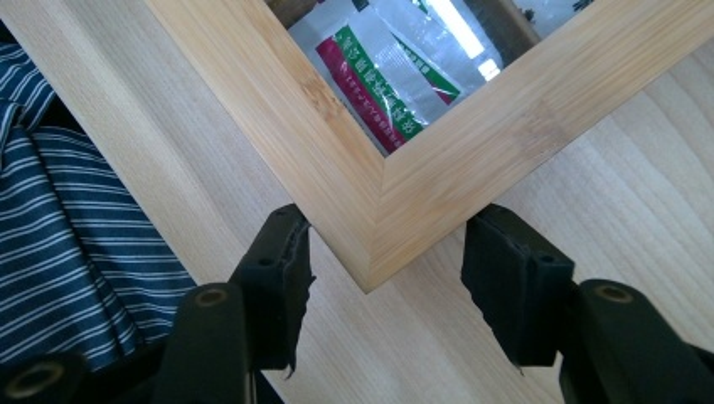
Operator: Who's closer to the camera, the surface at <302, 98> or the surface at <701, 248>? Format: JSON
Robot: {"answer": "surface at <302, 98>"}
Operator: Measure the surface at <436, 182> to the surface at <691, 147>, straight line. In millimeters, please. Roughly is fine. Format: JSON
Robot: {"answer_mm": 169}
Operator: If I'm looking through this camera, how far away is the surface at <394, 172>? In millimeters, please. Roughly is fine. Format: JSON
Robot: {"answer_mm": 84}
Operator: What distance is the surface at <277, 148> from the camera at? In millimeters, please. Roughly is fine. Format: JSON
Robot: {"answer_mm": 85}
